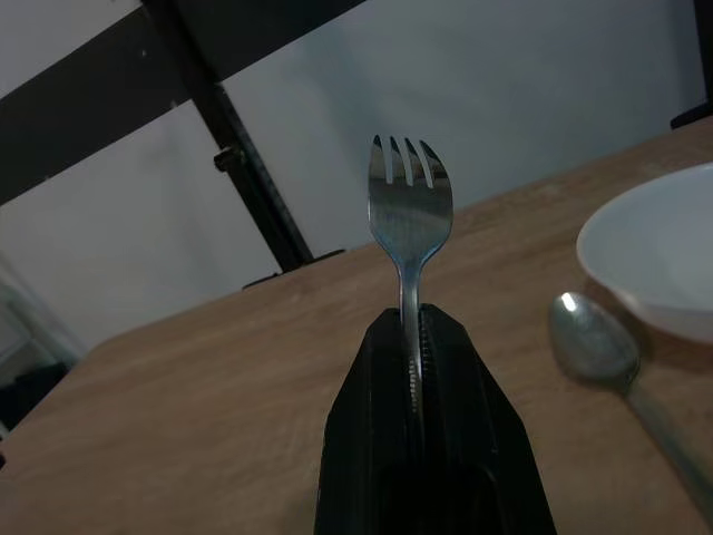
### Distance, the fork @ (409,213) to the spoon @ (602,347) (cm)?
16.4 cm

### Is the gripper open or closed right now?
Closed, holding something

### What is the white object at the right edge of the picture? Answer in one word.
Bowl

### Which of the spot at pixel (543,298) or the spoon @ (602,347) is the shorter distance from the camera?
the spoon @ (602,347)

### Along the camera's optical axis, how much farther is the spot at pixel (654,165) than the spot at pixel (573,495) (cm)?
22.0 cm

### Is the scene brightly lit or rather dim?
Rather dim

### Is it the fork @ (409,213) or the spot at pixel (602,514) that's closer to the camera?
the fork @ (409,213)

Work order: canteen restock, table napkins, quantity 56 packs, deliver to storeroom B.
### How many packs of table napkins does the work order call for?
56 packs

